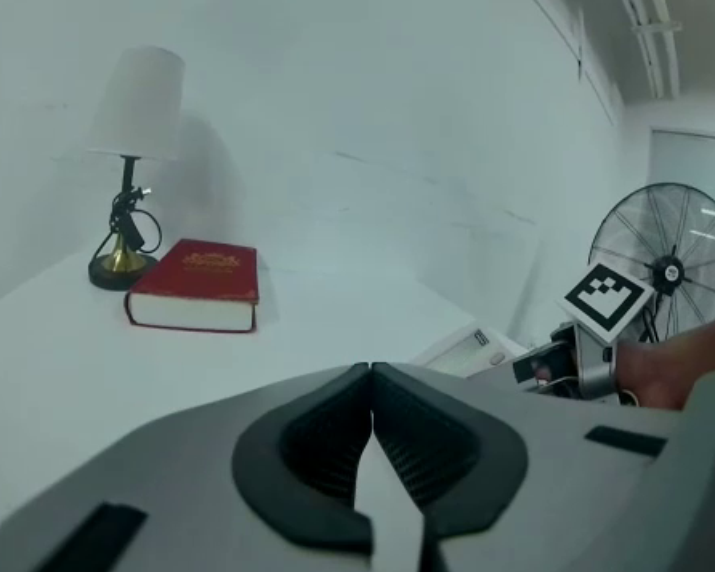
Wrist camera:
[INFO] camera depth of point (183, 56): 29.6 cm
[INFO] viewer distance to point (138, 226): 40.5 cm
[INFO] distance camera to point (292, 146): 46.8 cm
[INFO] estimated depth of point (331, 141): 49.5 cm
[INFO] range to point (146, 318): 25.8 cm
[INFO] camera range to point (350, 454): 9.3 cm
